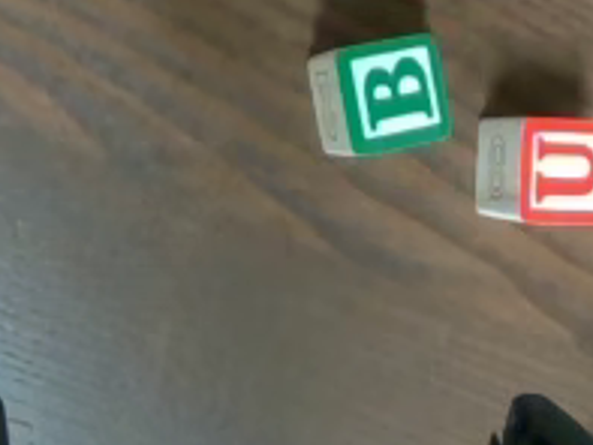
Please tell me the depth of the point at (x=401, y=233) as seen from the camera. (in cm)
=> 30.7 centimeters
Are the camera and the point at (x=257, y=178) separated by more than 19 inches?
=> No
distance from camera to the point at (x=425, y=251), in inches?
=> 12.2 inches
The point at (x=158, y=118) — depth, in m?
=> 0.286 meters
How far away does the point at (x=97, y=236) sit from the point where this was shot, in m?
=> 0.285 meters
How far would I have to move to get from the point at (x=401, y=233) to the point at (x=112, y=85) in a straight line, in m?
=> 0.099 meters
